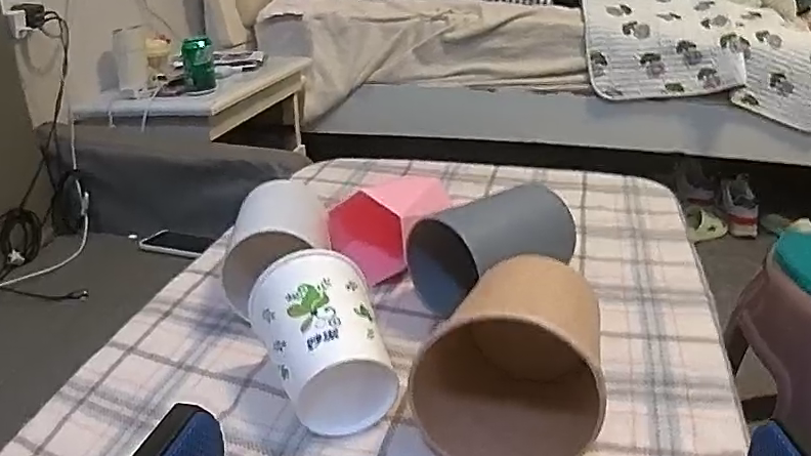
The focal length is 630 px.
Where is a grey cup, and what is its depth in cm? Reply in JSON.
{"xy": [503, 222], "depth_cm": 39.9}
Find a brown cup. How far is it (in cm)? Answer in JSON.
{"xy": [509, 399], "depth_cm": 32.6}
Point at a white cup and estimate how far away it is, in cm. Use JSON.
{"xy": [310, 301], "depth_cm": 31.0}
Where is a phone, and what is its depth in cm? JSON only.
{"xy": [168, 241], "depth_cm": 92.0}
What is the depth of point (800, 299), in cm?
53.8
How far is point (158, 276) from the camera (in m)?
0.834
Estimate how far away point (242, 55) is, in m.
1.411
